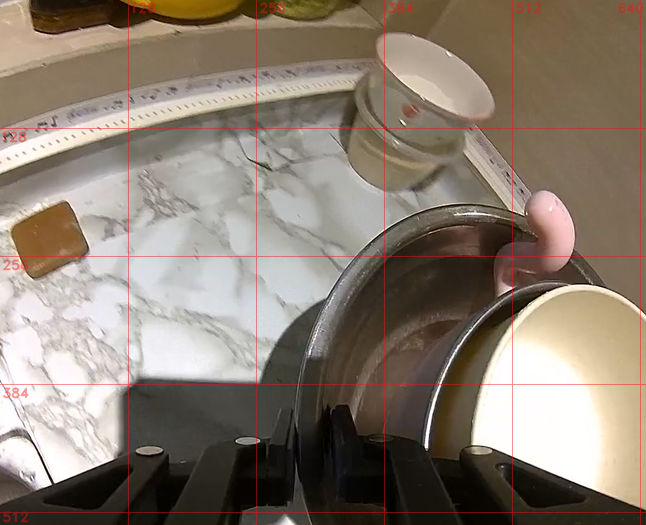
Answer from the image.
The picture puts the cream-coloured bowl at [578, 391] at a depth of 157 millimeters.
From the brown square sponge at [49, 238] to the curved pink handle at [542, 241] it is 301 millimeters.
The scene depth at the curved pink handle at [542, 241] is 163 millimeters.
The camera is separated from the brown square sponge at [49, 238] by 277 millimeters.
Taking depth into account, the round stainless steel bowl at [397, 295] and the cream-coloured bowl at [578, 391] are 86 millimeters apart.
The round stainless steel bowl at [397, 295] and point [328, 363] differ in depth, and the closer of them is point [328, 363].
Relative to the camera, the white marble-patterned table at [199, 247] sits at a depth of 332 millimeters.
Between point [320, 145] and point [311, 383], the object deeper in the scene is point [320, 145].
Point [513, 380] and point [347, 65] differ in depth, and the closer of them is point [513, 380].
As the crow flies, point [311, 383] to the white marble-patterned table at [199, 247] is 222 millimeters.
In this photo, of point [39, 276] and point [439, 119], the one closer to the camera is point [39, 276].
